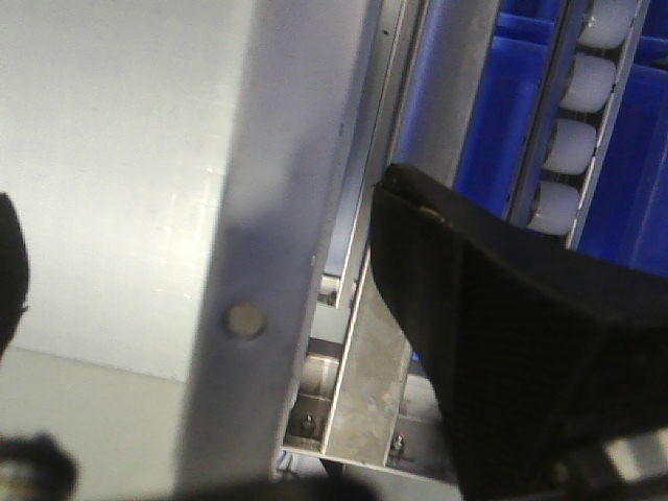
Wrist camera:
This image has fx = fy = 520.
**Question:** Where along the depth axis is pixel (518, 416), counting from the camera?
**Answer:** around 73 mm

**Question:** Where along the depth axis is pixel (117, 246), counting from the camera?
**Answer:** around 293 mm

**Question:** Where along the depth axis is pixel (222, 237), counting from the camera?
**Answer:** around 79 mm

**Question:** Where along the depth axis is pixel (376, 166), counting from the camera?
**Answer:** around 273 mm

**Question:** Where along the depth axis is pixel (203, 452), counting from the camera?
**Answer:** around 96 mm

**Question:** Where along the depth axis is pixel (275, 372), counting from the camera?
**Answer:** around 80 mm

